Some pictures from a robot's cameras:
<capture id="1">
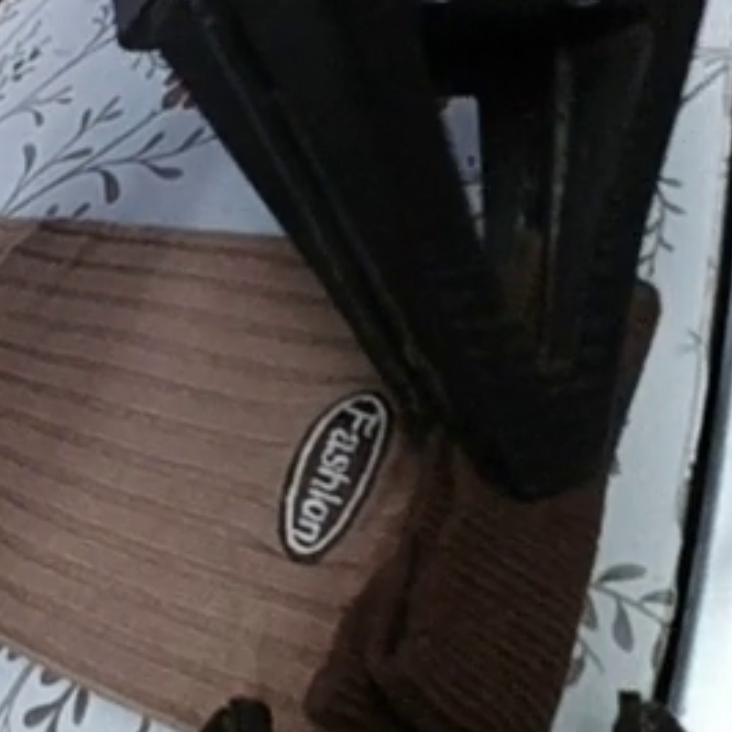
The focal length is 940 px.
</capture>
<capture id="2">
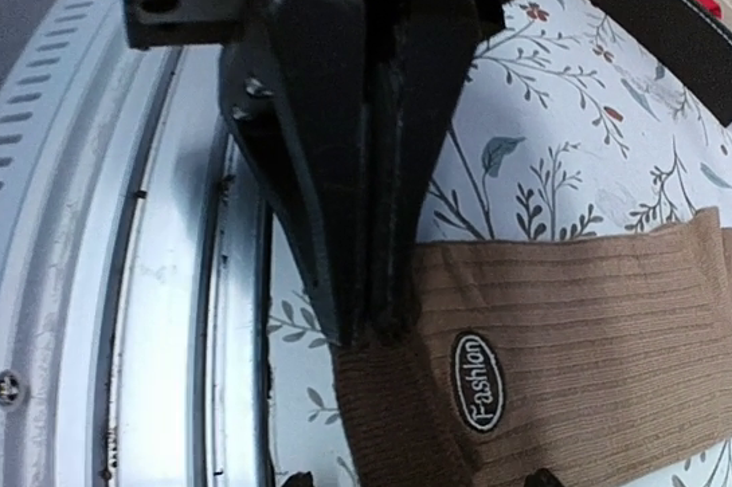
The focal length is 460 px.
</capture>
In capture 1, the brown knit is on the left.
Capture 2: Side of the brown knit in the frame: right.
